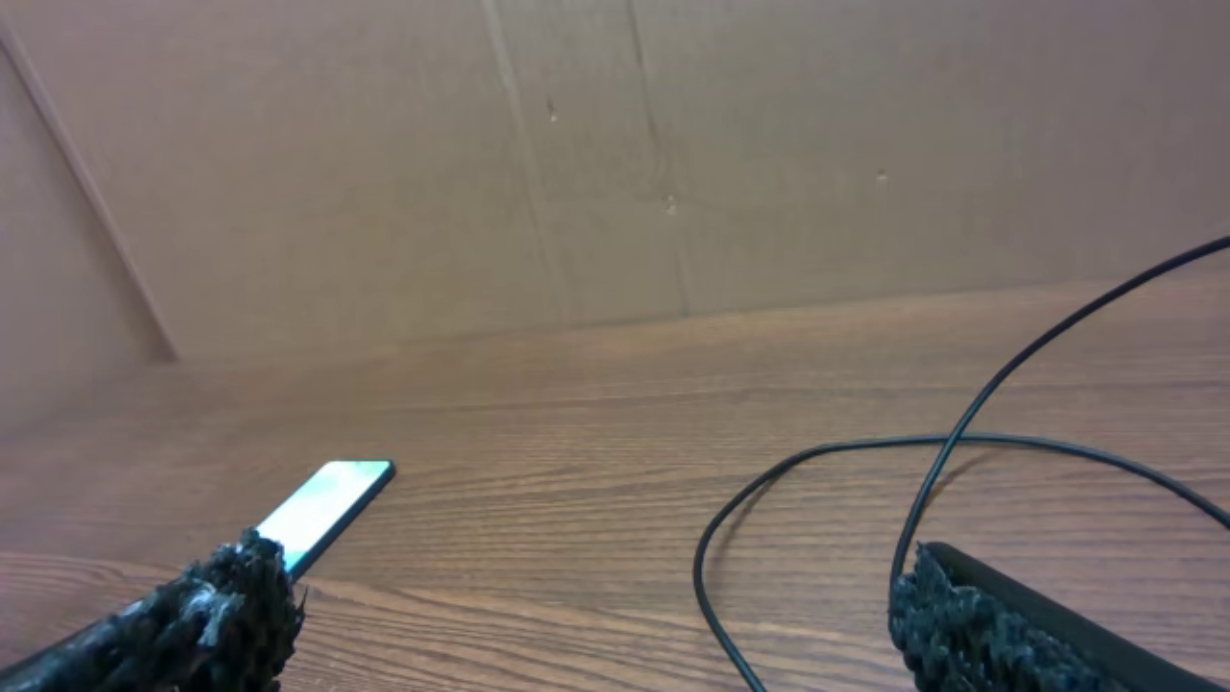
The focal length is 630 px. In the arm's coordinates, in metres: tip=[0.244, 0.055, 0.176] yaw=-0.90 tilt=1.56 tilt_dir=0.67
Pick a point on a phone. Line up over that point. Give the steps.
Phone: at (331, 498)
Spot straight below the gripper: below the picture
Error right in the picture ≈ -0.265 m
Error up in the picture ≈ 0.311 m
Picture right, in the arm's axes = (cos(yaw), sin(yaw)) = (cos(-0.90), sin(-0.90)) = (0.622, -0.783)
Picture up, in the arm's axes = (-sin(yaw), cos(yaw)) = (0.783, 0.622)
Move = error right · picture right + error up · picture up = -0.265 · (0.622, -0.783) + 0.311 · (0.783, 0.622) = (0.079, 0.401) m
Goal = tip + move = (0.244, 0.055) + (0.079, 0.401) = (0.323, 0.456) m
Distance to move = √(0.079² + 0.401²) = 0.409 m
Already lined up (within 0.02 m)? 0.409 ≥ 0.02, so no
